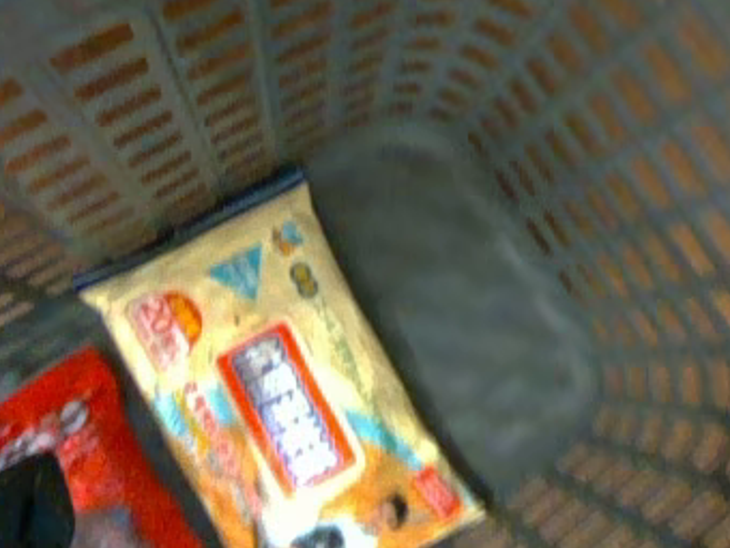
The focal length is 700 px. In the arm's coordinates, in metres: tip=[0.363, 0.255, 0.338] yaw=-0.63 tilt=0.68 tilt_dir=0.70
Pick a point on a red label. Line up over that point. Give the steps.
Red label: at (271, 381)
Where the gripper would land: (314, 406)
Error right in the picture ≈ -0.023 m
Error up in the picture ≈ 0.013 m
Picture right, in the arm's axes = (cos(yaw), sin(yaw)) = (cos(-0.63), sin(-0.63)) = (0.808, -0.589)
Picture up, in the arm's axes = (-sin(yaw), cos(yaw)) = (0.589, 0.808)
Move = error right · picture right + error up · picture up = -0.023 · (0.808, -0.589) + 0.013 · (0.589, 0.808) = (-0.011, 0.024) m
Goal = tip + move = (0.363, 0.255) + (-0.011, 0.024) = (0.352, 0.279) m
Distance to move = √((-0.011)² + 0.024²) = 0.026 m
Lined up to begin with (within 0.02 m)? 0.026 ≥ 0.02, so no
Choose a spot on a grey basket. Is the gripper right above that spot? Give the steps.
Grey basket: at (685, 258)
Where the gripper would land: (314, 406)
Error right in the picture ≈ 0.160 m
Error up in the picture ≈ 0.069 m
Picture right, in the arm's axes = (cos(yaw), sin(yaw)) = (cos(-0.63), sin(-0.63)) = (0.808, -0.589)
Picture up, in the arm's axes = (-sin(yaw), cos(yaw)) = (0.589, 0.808)
Move = error right · picture right + error up · picture up = 0.160 · (0.808, -0.589) + 0.069 · (0.589, 0.808) = (0.170, -0.038) m
Goal = tip + move = (0.363, 0.255) + (0.170, -0.038) = (0.533, 0.217) m
Distance to move = √(0.170² + (-0.038)²) = 0.174 m
Lined up (within 0.02 m)? 0.174 ≥ 0.02, so no
